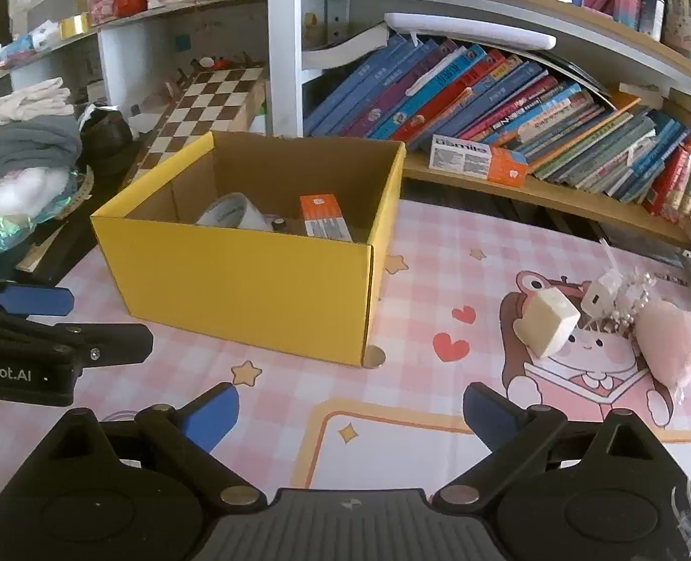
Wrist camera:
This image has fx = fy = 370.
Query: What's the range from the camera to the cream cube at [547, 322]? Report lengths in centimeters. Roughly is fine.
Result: 29
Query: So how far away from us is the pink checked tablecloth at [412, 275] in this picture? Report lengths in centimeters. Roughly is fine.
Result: 40
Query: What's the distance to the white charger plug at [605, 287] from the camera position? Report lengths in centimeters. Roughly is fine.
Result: 33
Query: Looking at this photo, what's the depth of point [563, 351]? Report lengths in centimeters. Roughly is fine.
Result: 32
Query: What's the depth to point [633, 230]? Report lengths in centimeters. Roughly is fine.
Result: 47
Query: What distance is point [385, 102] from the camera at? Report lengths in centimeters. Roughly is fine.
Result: 53
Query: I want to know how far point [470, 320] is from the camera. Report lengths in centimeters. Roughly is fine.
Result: 35
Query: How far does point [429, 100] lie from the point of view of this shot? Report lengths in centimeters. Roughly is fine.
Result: 51
